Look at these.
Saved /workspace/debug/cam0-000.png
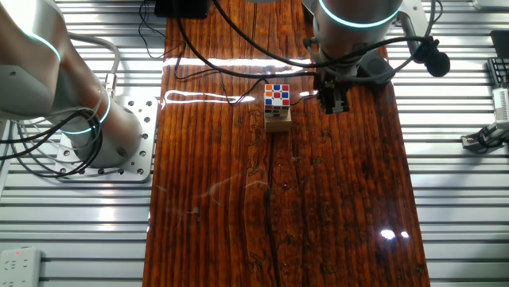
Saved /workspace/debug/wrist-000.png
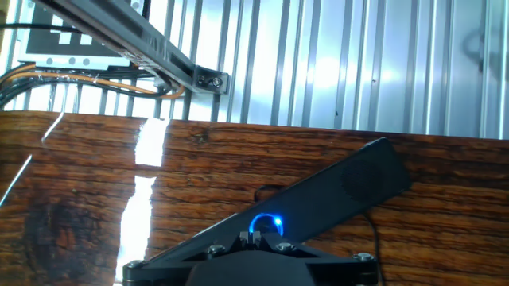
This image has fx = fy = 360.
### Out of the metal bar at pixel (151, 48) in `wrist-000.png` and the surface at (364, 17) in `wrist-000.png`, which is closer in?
Pretty sure it's the metal bar at pixel (151, 48) in `wrist-000.png`.

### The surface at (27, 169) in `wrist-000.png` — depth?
It's 50.3 centimeters away.

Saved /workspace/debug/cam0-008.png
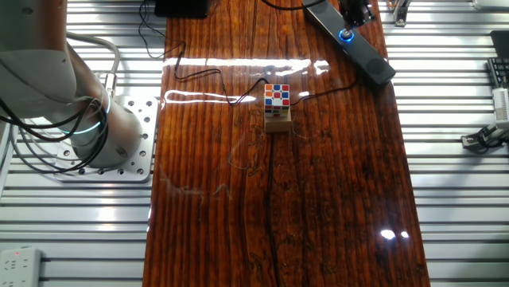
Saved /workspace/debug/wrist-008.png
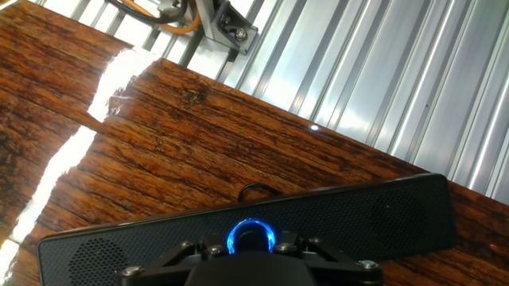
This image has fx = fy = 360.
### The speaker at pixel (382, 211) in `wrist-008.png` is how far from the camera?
Somewhere near 27.6 centimeters.

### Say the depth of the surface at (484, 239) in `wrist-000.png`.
Looks like 40.3 centimeters.

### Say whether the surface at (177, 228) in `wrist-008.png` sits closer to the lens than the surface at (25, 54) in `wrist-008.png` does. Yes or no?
Yes

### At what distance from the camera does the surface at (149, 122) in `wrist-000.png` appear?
The depth is 48.3 centimeters.

